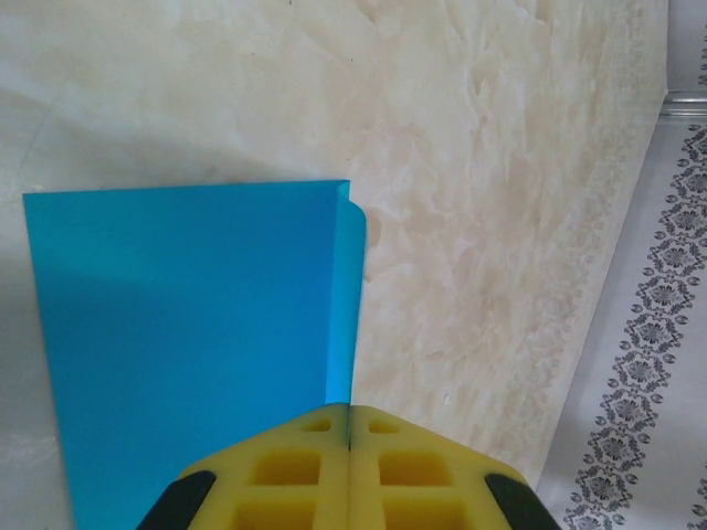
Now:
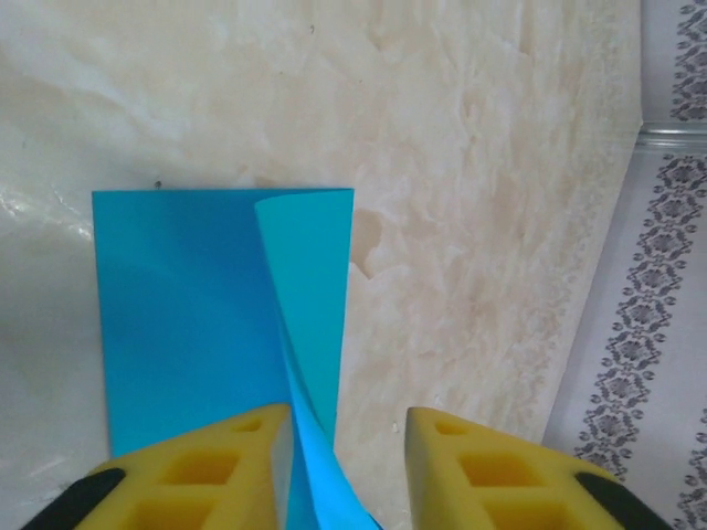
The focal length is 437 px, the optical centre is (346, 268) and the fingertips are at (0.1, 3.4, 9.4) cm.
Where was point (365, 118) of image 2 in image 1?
[358, 103]
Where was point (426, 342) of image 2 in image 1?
[434, 342]
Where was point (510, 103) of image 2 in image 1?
[525, 77]
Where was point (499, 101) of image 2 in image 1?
[513, 75]
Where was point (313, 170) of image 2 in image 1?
[298, 166]
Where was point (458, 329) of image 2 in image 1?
[469, 325]
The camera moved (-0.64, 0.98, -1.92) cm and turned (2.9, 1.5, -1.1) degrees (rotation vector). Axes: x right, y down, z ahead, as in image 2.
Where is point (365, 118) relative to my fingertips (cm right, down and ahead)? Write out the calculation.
In image 1: (358, 103)
Lens distortion: small
With the camera's turn undone = (358, 103) rotated by (-2.9, -1.5, 1.1) degrees = (349, 128)
Parallax in x = 349 - 365 = -16 px
Pixels from centre = 349 - 346 = 3 px
Depth = (focal length * move right - pixels from centre * move ahead) / parallax = (437 * (-0.64) - 3 * (-1.92)) / (-16) = (-279.68 - (-5.76)) / (-16) = -273.92 / (-16) = 17.1 cm
Right of the camera = (x - centre x) * depth / focal length = (365 - 346) * 17.1 / 437 = 0.7 cm
Down from the camera = (y - centre y) * depth / focal length = (118 - 268) * 17.1 / 437 = -5.9 cm
From the fingertips = (right, down, depth) - fingertips = (0.7, -5.9, 17.1) - (0.1, 3.4, 9.4) = (0.6, -9.3, 7.7) cm
Between the fingers? no
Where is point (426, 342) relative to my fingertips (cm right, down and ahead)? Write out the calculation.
In image 1: (434, 342)
Lens distortion: small
With the camera's turn undone = (434, 342) rotated by (-2.9, -1.5, 1.1) degrees = (421, 366)
Parallax in y = 366 - 342 = 24 px
Pixels from centre = 366 - 268 = 98 px
Depth = (focal length * move down - pixels from centre * move ahead) / parallax = (437 * 0.98 - 98 * (-1.92)) / 24 = (428.26 - (-188.16)) / 24 = 616.42 / 24 = 25.7 cm
Right of the camera = (x - centre x) * depth / focal length = (426 - 346) * 25.7 / 437 = 4.7 cm
Down from the camera = (y - centre y) * depth / focal length = (342 - 268) * 25.7 / 437 = 4.4 cm
From the fingertips = (right, down, depth) - fingertips = (4.7, 4.4, 25.7) - (0.1, 3.4, 9.4) = (4.6, 1.0, 16.3) cm
Between the fingers? no
